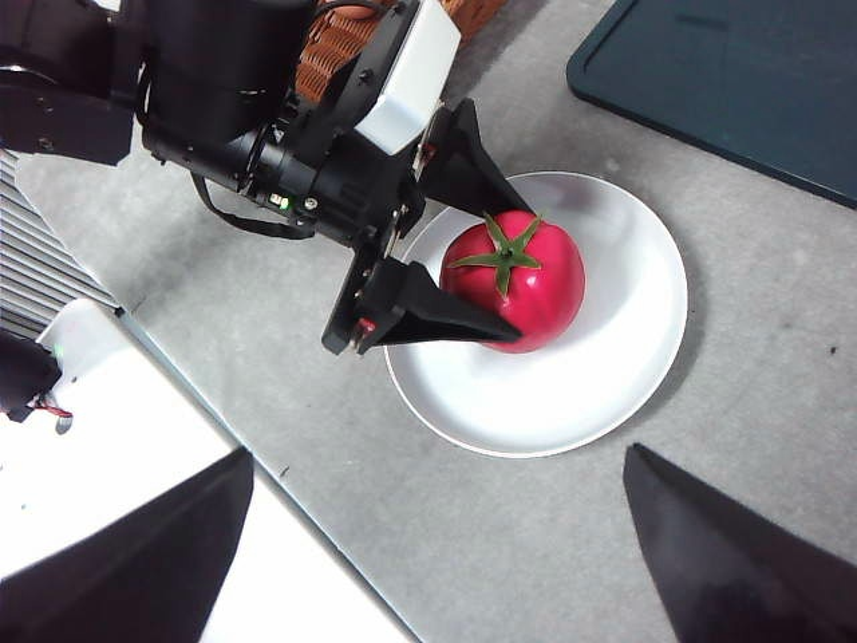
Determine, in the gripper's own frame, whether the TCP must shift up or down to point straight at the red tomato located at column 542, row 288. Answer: Down.
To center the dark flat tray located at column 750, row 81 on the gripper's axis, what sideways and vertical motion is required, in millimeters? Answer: Right 192 millimeters, up 74 millimeters.
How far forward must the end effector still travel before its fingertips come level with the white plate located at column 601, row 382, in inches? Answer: 8.0 inches.
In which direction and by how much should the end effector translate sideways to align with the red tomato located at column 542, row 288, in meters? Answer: Right 0.052 meters.
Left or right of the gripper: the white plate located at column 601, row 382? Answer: Right.
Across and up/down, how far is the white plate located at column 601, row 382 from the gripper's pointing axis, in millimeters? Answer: Right 92 millimeters, down 85 millimeters.
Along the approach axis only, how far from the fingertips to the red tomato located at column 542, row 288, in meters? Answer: 0.187 meters.
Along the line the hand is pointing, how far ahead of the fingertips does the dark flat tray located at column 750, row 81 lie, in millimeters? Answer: 299 millimeters.
